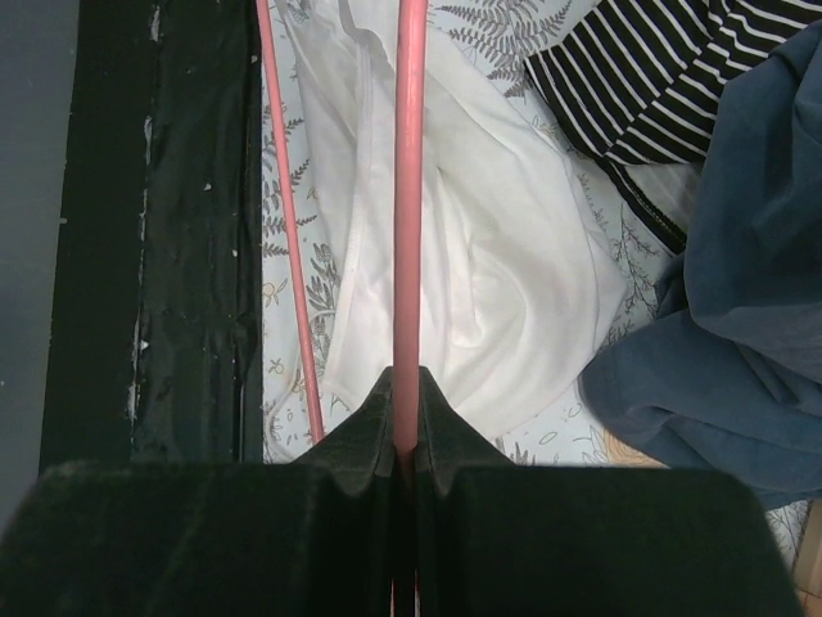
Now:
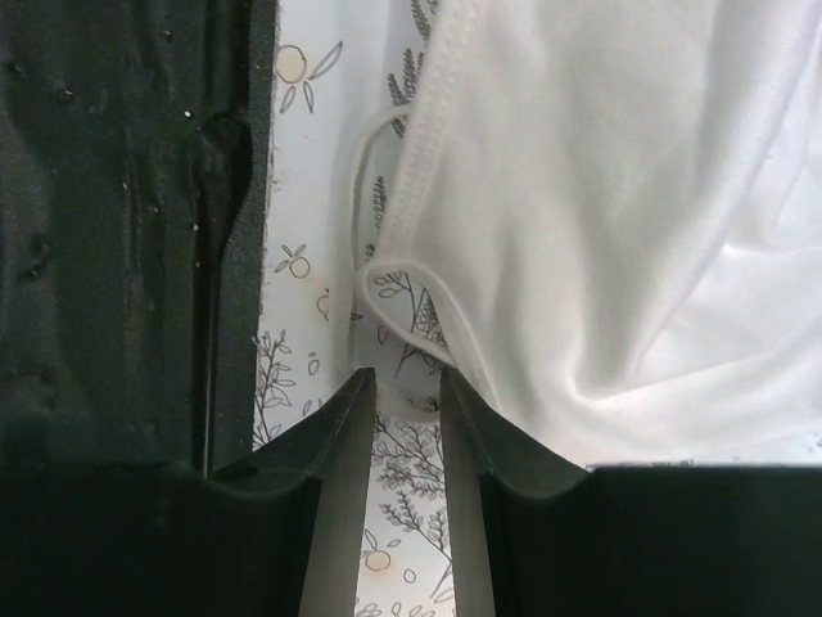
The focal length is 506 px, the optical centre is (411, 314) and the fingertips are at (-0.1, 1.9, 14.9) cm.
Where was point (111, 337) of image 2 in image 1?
[195, 420]
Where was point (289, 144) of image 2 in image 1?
[270, 319]
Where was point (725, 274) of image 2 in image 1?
[457, 355]
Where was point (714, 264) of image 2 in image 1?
[451, 353]
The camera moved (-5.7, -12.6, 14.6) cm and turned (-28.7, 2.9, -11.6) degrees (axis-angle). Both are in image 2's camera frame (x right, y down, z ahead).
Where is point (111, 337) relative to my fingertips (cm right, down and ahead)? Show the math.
Match in image 1: (195, 420)
Lens distortion: small
With the camera's turn undone = (195, 420) rotated by (28.7, -2.9, 11.6) degrees = (162, 109)
Shift in y = 109 - 337 = -228 px
Pixels from centre = 109 - 314 = -205 px
Depth = (focal length * move down - pixels from centre * move ahead) / shift = (506 * (-12.6) - (-205) * 14.6) / (-228) = (-6375.6 - (-2993)) / (-228) = -3382.6 / (-228) = 14.8 cm
Right of the camera = (x - centre x) * depth / focal length = (111 - 411) * 14.8 / 506 = -8.8 cm
Down from the camera = (y - centre y) * depth / focal length = (337 - 314) * 14.8 / 506 = 0.7 cm
Offset = (right, down, depth) - fingertips = (-8.8, 0.7, 14.8) - (-0.1, 1.9, 14.9) = (-8.7, -1.2, -0.1) cm
Between the fingers? no
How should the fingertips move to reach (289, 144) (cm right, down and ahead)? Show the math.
Match in image 1: (270, 319)
Lens distortion: small
With the camera's turn undone = (270, 319) rotated by (28.7, -2.9, 11.6) degrees = (249, 4)
Shift in y = 4 - 144 = -140 px
Pixels from centre = 4 - 314 = -310 px
Depth = (focal length * move down - pixels from centre * move ahead) / shift = (506 * (-12.6) - (-310) * 14.6) / (-140) = (-6375.6 - (-4526)) / (-140) = -1849.6 / (-140) = 13.2 cm
Right of the camera = (x - centre x) * depth / focal length = (289 - 411) * 13.2 / 506 = -3.2 cm
Down from the camera = (y - centre y) * depth / focal length = (144 - 314) * 13.2 / 506 = -4.4 cm
Offset = (right, down, depth) - fingertips = (-3.2, -4.4, 13.2) - (-0.1, 1.9, 14.9) = (-3.1, -6.3, -1.7) cm
Between the fingers? no
